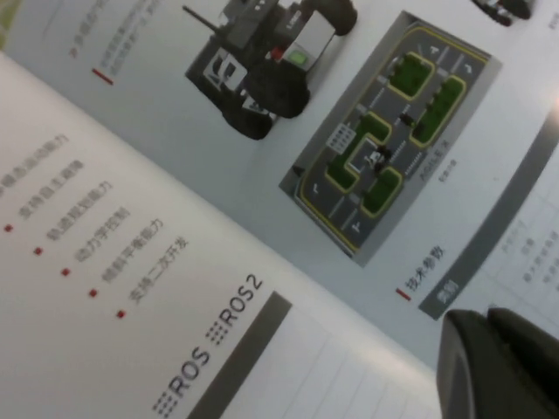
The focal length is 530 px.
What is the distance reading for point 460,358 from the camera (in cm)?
9.5

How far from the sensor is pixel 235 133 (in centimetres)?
21.3

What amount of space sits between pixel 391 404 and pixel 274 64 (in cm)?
14.0

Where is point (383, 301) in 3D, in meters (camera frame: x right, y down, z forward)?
(0.041, 0.033, 0.201)

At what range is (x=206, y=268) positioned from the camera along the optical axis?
0.189m

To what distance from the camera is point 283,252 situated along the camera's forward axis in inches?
7.97

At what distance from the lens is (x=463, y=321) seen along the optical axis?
0.103 metres

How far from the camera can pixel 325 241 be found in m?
0.205

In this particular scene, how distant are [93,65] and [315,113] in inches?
3.65

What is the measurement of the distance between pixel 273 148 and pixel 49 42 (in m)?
0.101

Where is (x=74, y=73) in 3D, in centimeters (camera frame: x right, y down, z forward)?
(-8.1, -5.7, 21.4)

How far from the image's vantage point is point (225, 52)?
0.222 metres

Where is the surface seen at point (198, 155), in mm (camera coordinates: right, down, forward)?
(-31, -24, 210)

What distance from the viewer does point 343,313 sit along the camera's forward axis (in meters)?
0.194

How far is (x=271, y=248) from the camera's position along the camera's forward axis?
202 millimetres

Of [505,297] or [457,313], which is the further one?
[505,297]

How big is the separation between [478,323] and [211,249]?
110 mm

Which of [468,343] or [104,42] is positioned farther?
[104,42]

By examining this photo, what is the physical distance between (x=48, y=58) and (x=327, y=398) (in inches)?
6.71

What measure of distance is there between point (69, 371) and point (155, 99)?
4.25 inches
